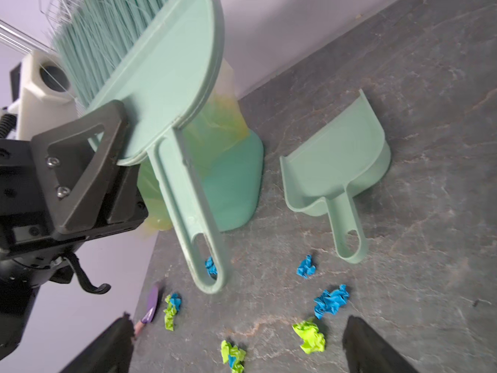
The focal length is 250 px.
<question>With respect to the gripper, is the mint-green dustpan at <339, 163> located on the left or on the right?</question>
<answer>Right</answer>
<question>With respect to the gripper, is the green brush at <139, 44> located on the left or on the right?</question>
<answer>Left</answer>
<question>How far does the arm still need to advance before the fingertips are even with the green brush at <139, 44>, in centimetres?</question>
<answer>9.6 centimetres</answer>
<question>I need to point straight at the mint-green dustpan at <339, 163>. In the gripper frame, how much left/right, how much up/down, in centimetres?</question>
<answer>13.5 centimetres right / 3.2 centimetres down</answer>
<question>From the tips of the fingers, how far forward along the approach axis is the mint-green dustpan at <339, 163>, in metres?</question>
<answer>0.242 metres</answer>
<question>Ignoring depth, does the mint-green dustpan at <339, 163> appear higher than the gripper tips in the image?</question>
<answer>Yes</answer>
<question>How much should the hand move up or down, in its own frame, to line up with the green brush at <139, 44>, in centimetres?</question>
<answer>9.2 centimetres up</answer>
